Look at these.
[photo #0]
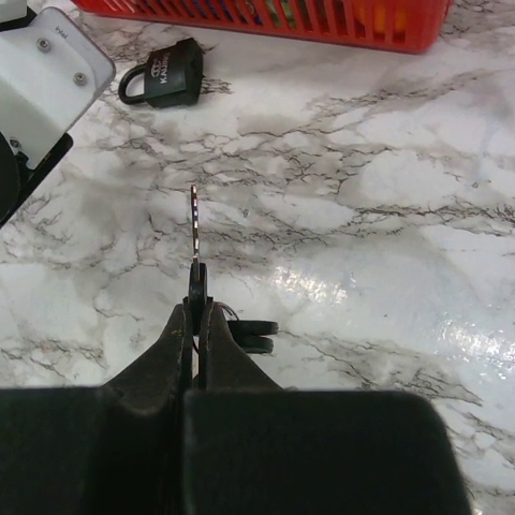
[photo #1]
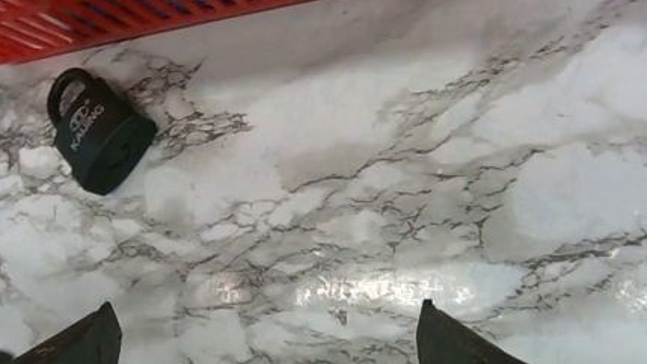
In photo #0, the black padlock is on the left.
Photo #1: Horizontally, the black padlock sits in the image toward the left.
